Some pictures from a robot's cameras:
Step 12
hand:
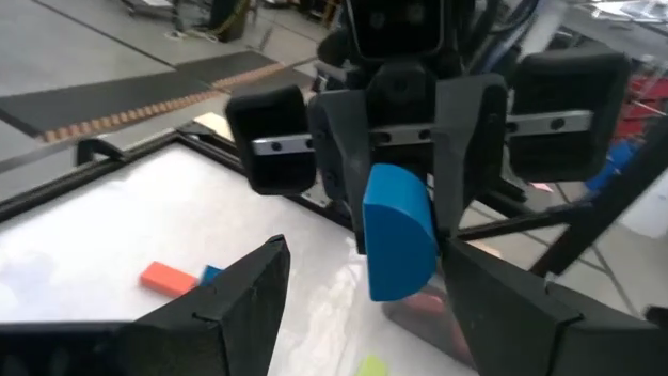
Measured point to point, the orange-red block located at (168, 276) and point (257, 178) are 296 millimetres apart.
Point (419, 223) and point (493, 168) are 85 millimetres apart.
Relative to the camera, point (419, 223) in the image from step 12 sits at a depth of 99 millimetres.
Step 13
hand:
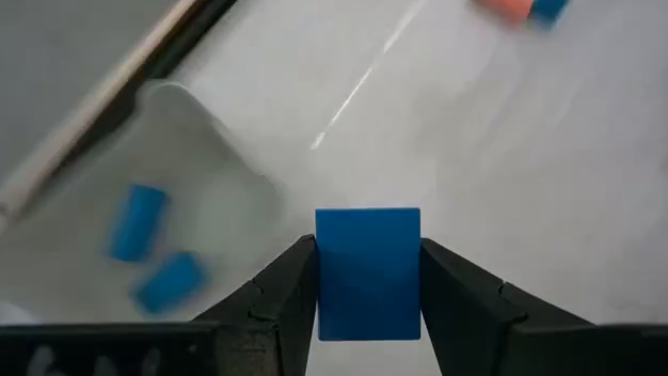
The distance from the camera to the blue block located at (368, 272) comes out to 96 millimetres.
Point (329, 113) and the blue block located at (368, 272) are 264 millimetres apart.
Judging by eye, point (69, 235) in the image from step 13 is 295 millimetres from the camera.
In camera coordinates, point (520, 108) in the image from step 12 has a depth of 166 millimetres.
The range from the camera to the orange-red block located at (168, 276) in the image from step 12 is 425 millimetres.
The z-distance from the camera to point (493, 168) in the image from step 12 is 164 millimetres.
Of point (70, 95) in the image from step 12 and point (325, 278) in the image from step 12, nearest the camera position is point (325, 278) in the image from step 12.
